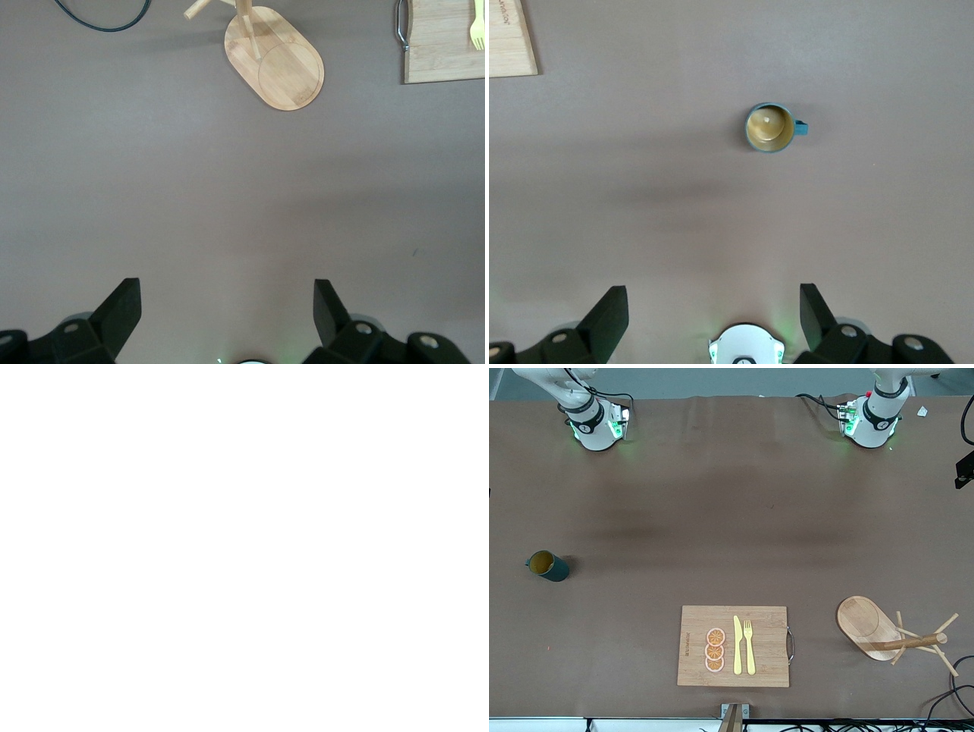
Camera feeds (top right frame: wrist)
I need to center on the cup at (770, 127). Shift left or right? I'm going with right.
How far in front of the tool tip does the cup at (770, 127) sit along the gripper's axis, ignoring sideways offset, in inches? 16.5 inches from the fingertips.
